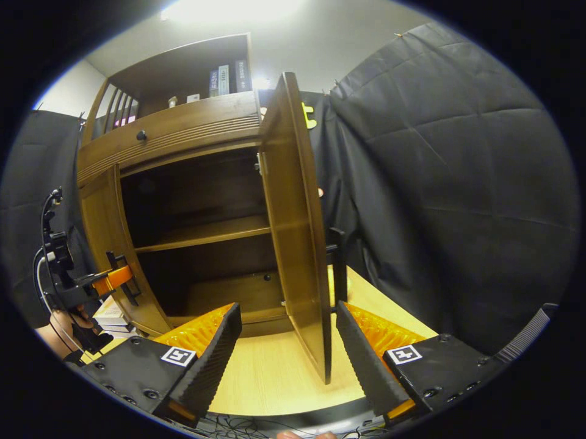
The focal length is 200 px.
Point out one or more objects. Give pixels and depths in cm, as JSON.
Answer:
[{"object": "light wooden table", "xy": [262, 372], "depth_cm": 36.5}, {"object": "knob", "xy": [140, 136], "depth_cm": 32.2}]

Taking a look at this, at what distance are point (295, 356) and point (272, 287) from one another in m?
0.318

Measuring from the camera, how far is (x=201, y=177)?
0.694 metres

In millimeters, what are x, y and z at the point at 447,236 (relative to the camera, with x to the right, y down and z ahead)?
(602, 72, 593)

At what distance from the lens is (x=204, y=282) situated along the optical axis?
0.766m

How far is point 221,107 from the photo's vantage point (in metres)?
0.372

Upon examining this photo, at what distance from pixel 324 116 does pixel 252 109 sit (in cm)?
113.2

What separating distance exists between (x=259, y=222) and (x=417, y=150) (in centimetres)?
70.2

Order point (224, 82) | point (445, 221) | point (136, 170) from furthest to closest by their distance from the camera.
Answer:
1. point (445, 221)
2. point (224, 82)
3. point (136, 170)

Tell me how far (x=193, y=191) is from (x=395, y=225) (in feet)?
3.104

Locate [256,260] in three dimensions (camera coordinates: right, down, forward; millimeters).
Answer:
(-160, 207, 842)

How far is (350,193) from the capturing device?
119.1 cm

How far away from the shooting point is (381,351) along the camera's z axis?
0.228ft

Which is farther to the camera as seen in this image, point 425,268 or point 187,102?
point 425,268

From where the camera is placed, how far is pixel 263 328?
52.7 centimetres

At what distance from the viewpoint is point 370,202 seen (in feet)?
3.380

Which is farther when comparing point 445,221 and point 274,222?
point 445,221

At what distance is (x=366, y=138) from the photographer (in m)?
0.952
